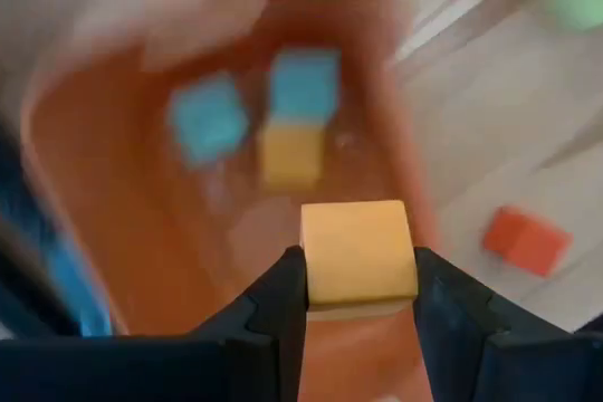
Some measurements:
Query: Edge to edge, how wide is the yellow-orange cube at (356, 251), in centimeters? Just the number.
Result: 3.0
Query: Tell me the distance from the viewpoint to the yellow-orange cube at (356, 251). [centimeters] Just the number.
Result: 10.2
